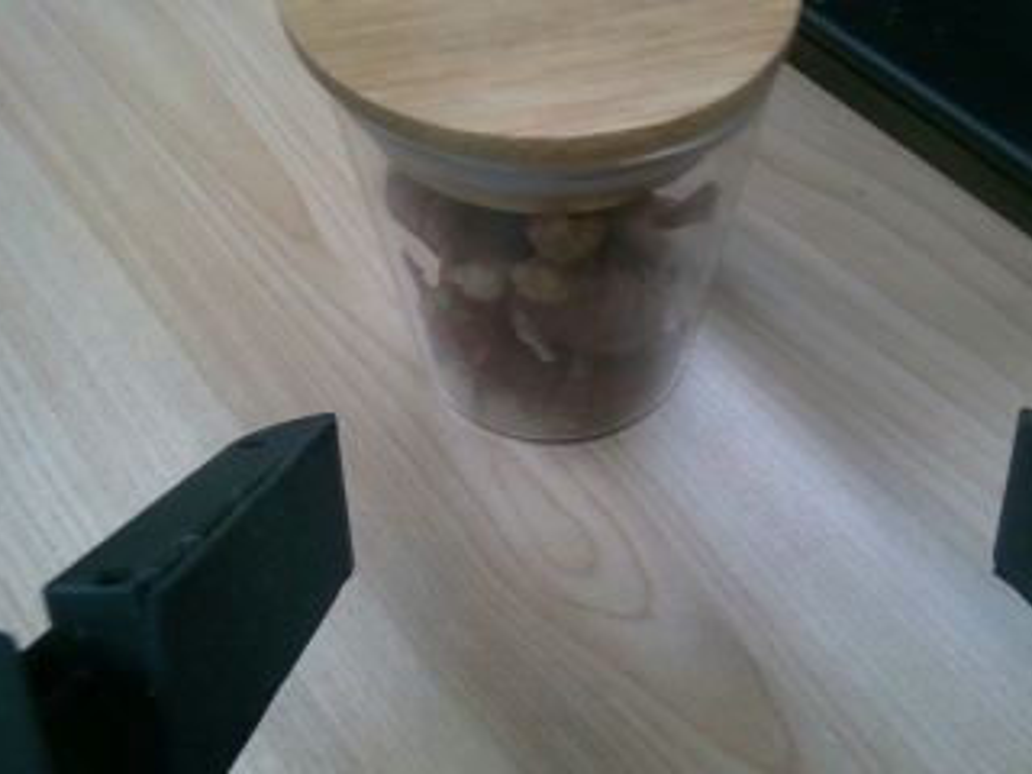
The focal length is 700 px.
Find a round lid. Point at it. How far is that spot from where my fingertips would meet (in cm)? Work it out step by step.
Where the fingertips would meet: pixel (660, 427), depth: about 11.2 cm
Round lid: pixel (569, 85), depth: about 7.9 cm
Forward = object depth - fingertip depth = 7.9 - 11.2 = -3.3 cm
Right of the fingertips: about -1.3 cm
Down from the fingertips: about -4.1 cm
Total distance = sqrt(forward^2 + right^2 + down^2) = sqrt((-3.3)^2 + (-1.3)^2 + (-4.1)^2) = 5.4 cm
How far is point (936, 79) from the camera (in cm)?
19.1
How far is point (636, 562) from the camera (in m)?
0.140
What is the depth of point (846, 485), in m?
0.149
